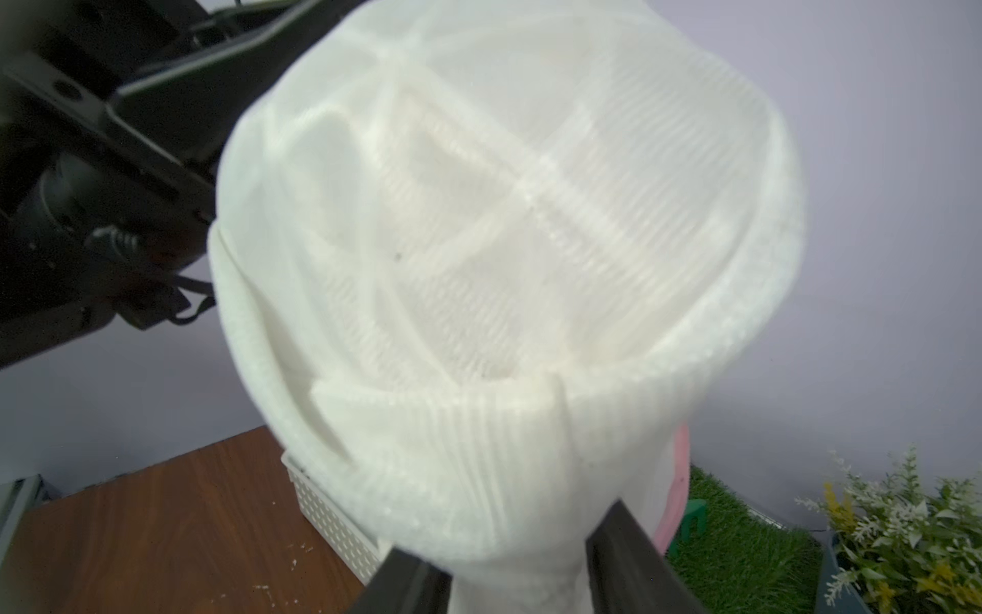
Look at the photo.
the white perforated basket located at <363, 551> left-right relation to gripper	Left
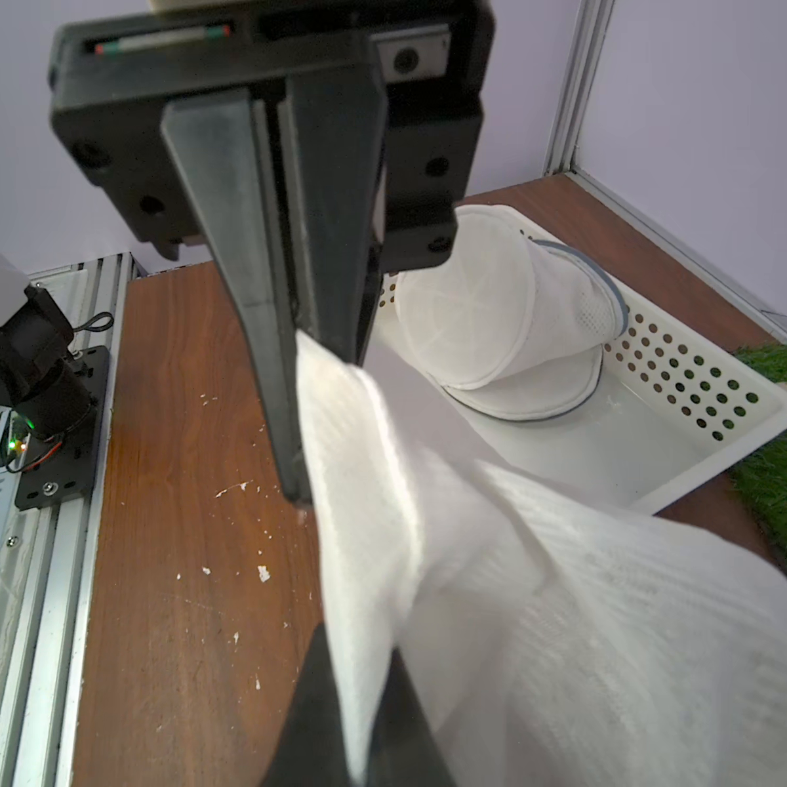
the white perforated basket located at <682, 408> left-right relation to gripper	Right
